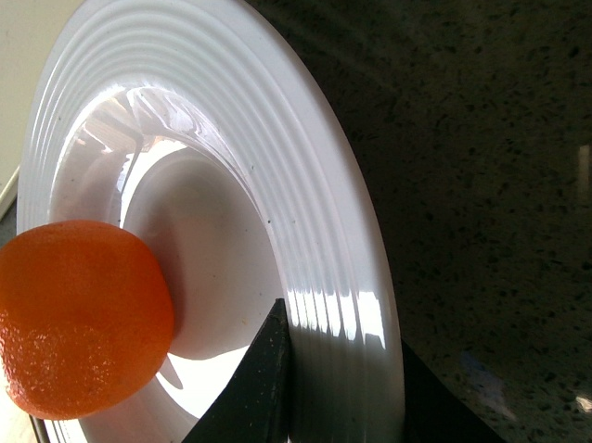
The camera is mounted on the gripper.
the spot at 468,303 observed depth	10.0 cm
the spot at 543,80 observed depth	8.7 cm
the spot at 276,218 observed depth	8.0 cm
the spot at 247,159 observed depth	8.4 cm
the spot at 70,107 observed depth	14.5 cm
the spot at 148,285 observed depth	14.0 cm
